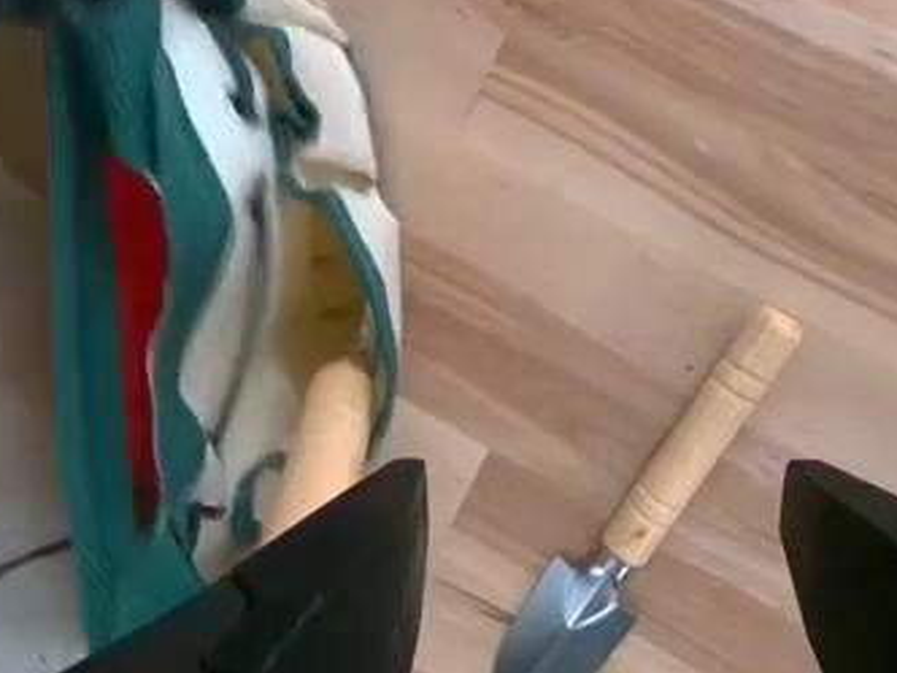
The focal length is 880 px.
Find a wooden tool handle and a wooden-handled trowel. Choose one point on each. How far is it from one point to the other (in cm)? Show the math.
Wooden tool handle: pixel (752, 363), depth ~ 26.3 cm
Wooden-handled trowel: pixel (571, 620), depth ~ 28.8 cm
Offset in the image plane ~ 10.0 cm
Depth offset = 28.8 - 26.3 = 2.5 cm
Straight-line distance = sqrt(offset in the image plane**2 + depth offset**2) = sqrt(10.0**2 + 2.5**2) = 10.3 cm
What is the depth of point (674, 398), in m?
0.281
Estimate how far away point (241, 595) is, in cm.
7.0
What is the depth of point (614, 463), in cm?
28.8
